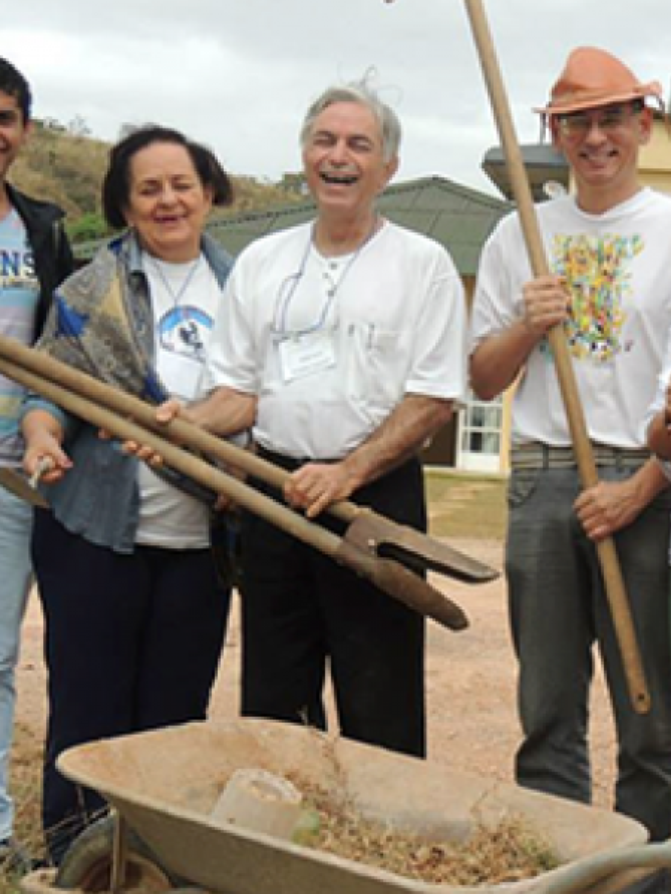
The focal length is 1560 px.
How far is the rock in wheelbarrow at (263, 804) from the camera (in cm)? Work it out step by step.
Opposite edges: (222, 789), (305, 816)
Physical size ≈ 17.8 cm
Size in the image = √((305 - 222)² + (816 - 789)²) = 87 px
Depth = focal length · physical size / size in the image = 1560 · 17.8 / 87 = 319.2 cm
